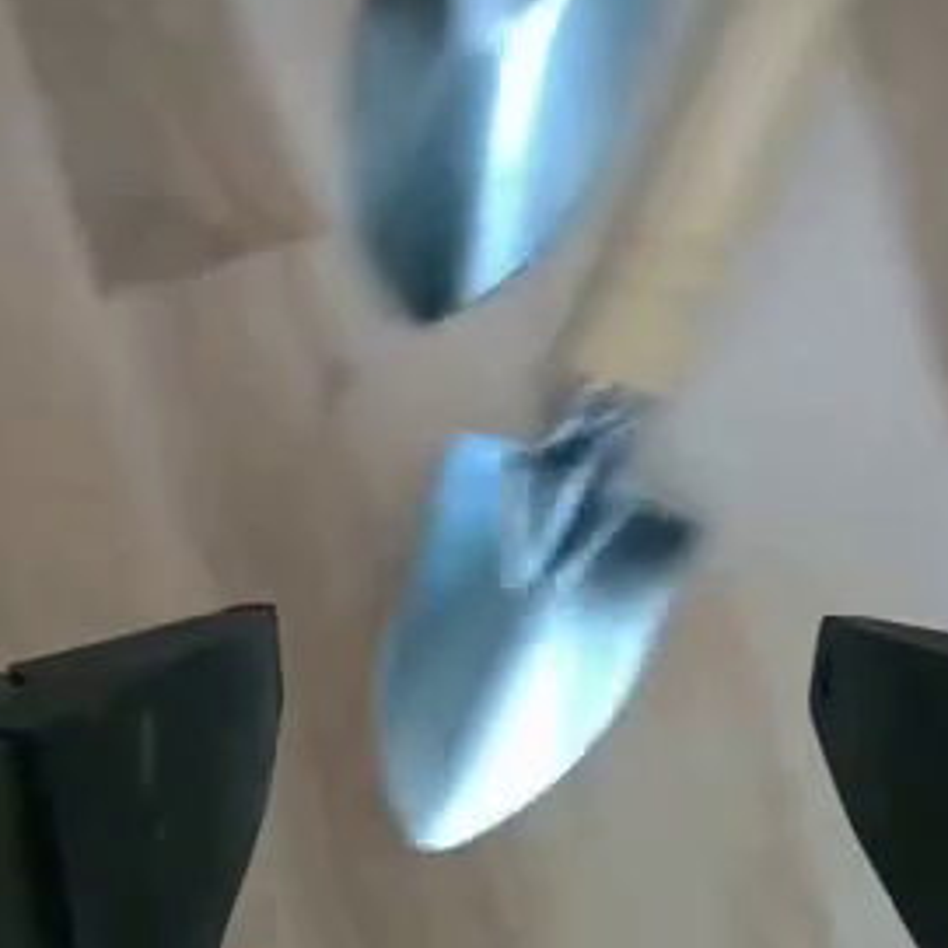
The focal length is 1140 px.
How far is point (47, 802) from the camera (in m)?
0.063
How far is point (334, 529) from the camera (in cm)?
19.3
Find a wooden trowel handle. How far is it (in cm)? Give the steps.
Position in the image: (697, 197)
Endpoints: (687, 75), (797, 128)
Apparent span = sqrt((797 - 687)^2 + (128 - 75)^2) = 122 px
Actual span ≈ 2.1 cm
Depth = focal length * actual span / apparent span = 1140 * 2.1 / 122 = 19.6 cm
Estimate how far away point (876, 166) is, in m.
0.191
